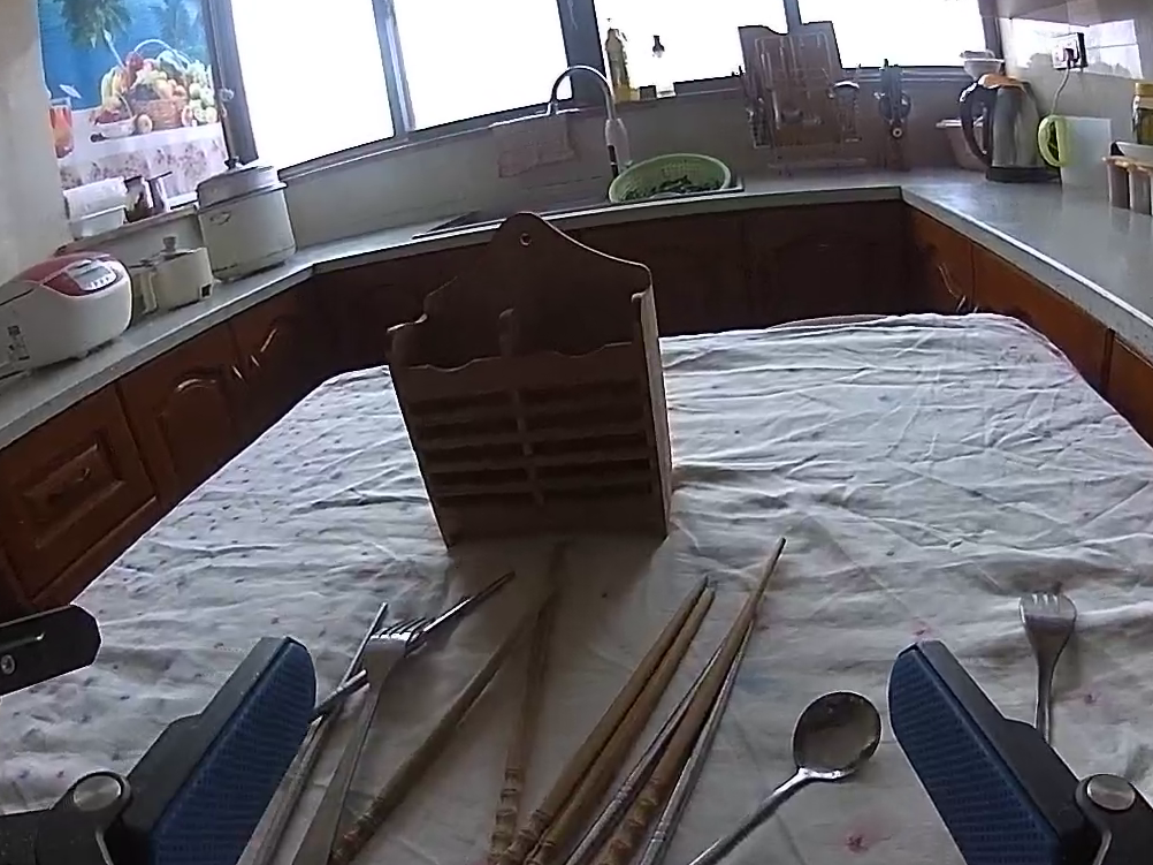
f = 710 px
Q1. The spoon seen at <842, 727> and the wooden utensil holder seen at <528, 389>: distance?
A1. 23.5 cm

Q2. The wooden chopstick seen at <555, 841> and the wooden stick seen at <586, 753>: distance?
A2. 4.5 cm

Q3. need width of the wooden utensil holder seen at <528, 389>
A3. 15.0 cm

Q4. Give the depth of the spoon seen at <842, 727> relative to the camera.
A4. 23.9 cm

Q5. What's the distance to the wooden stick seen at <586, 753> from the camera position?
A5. 26.0 cm

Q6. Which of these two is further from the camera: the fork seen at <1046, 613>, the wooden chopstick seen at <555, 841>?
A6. the fork

